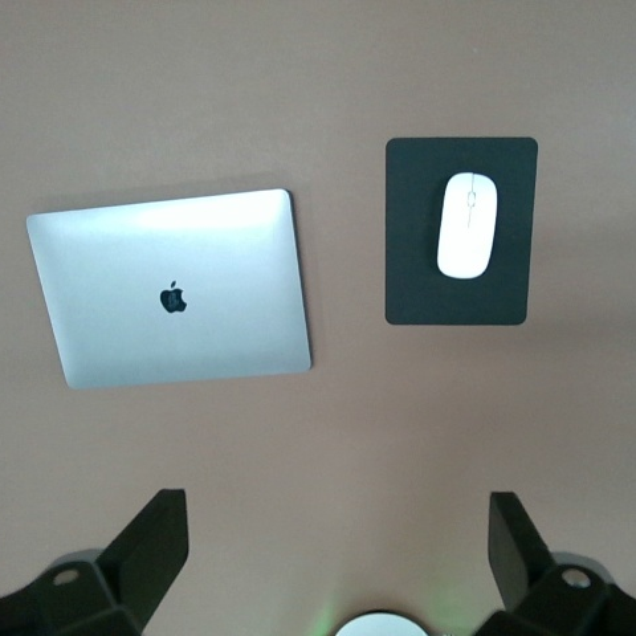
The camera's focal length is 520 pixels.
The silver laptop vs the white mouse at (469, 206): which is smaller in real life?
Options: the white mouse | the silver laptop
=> the white mouse
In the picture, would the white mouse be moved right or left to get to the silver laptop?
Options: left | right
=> left
